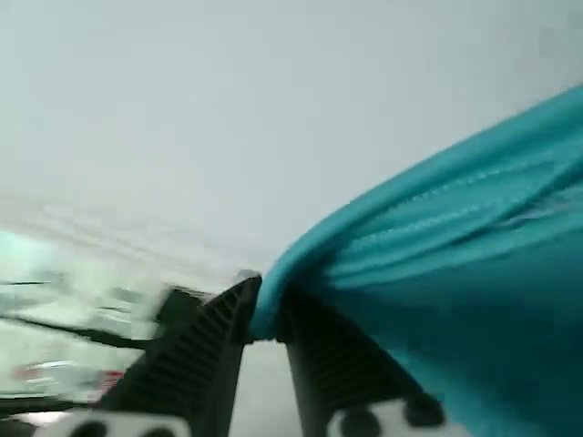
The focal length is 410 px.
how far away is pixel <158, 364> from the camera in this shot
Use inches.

3.6 in.

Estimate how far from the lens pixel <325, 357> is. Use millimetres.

99 mm.

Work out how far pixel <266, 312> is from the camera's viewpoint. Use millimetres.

126 mm.

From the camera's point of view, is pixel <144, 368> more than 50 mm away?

Yes.

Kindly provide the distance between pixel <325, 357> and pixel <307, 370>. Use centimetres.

0.6 cm.

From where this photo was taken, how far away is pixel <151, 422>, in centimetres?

7.3 cm.

